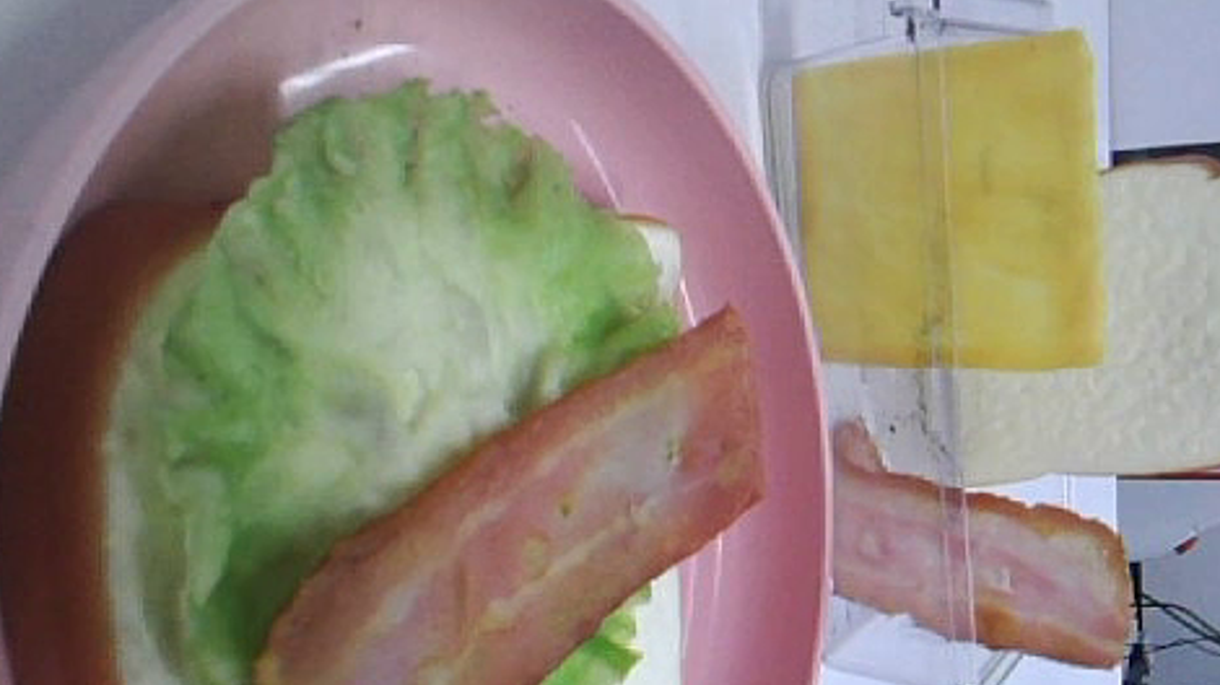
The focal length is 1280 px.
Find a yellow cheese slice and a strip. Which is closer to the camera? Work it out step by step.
Yellow cheese slice: pixel (972, 268), depth: about 32.5 cm
Strip: pixel (429, 621), depth: about 19.1 cm
Depths: 19.1 < 32.5
Closer: strip
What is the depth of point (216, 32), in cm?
15.9
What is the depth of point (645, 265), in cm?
23.7
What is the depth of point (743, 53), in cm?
33.2
